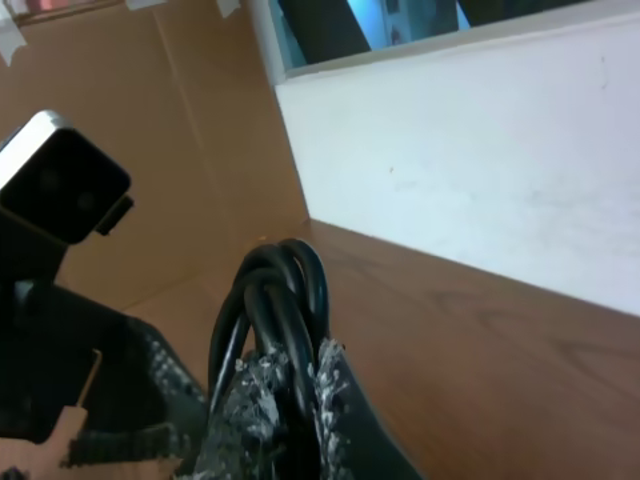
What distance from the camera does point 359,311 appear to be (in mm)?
724

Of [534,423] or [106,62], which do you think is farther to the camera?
[106,62]

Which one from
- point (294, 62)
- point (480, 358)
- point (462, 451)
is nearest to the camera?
point (462, 451)

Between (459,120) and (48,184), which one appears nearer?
(48,184)

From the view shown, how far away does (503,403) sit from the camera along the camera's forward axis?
50.3cm

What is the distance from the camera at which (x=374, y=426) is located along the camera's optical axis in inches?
2.47

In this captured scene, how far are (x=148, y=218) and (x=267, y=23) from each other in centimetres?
50.4

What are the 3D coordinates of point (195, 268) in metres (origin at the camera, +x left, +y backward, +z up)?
(0.297, -1.007, -0.068)

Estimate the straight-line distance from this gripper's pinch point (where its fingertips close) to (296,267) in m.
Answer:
0.037

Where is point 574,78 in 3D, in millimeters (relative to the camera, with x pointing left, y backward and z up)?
(-290, -518, 186)

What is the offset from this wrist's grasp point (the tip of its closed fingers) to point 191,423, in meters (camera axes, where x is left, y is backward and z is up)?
(0.041, -0.067, -0.036)

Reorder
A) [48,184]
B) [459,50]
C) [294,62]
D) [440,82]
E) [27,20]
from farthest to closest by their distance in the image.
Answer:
[294,62] > [27,20] > [440,82] > [459,50] > [48,184]

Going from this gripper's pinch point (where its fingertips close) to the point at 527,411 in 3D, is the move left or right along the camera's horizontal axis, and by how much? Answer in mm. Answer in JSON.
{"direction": "right", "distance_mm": 231}

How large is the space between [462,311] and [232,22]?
0.764 metres

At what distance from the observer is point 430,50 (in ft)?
2.157

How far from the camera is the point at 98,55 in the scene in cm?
80.7

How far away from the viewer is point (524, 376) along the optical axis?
530 mm

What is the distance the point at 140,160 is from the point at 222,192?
0.198 meters

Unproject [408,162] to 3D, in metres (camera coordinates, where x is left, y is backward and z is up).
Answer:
(-0.155, -0.782, 0.138)

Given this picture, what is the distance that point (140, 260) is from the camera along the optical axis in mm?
932

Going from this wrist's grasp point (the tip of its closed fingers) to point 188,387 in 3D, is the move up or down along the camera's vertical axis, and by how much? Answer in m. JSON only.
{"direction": "down", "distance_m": 0.025}

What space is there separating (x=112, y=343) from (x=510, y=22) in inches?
23.12

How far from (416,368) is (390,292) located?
0.625 feet

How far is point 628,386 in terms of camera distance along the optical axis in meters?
0.490

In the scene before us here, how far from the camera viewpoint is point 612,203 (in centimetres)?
54.1

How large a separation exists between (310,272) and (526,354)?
53.4 centimetres
